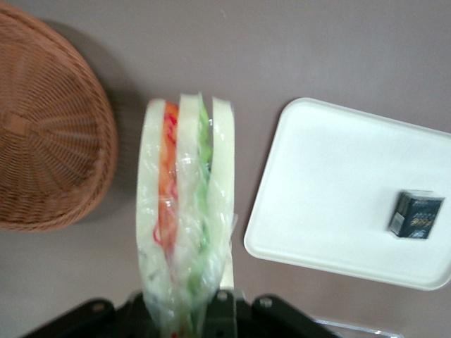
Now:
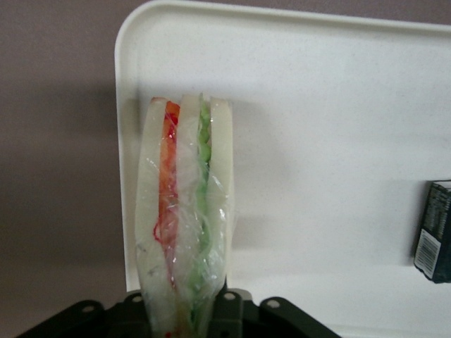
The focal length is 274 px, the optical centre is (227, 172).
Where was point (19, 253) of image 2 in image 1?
hidden
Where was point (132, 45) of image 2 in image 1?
[284, 110]
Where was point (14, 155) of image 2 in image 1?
hidden
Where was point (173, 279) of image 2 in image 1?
moved
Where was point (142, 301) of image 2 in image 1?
on the gripper
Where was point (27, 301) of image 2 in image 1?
hidden
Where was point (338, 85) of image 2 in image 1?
[370, 141]
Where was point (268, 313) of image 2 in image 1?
on the gripper
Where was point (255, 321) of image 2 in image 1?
on the gripper
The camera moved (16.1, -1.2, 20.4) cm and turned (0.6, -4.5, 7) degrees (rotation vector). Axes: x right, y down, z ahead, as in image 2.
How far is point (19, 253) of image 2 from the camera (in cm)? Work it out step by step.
Same point in image 1: hidden, so can't triangulate
Depth ~ 23.6 cm
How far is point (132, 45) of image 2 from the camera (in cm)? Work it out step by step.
Same point in image 1: (284, 110)
Lens distortion: small
Without the rotation = (284, 110) rotated by (-0.6, 4.5, -7) degrees = (299, 104)
Parallax in x = 299 - 132 = 167 px
Pixels from centre = 299 - 227 = 72 px
Depth = (focal length * move right - pixels from centre * move ahead) / parallax = (274 * 16.1 - 72 * 20.4) / 167 = (4411.4 - 1468.8) / 167 = 2942.6 / 167 = 17.6 cm
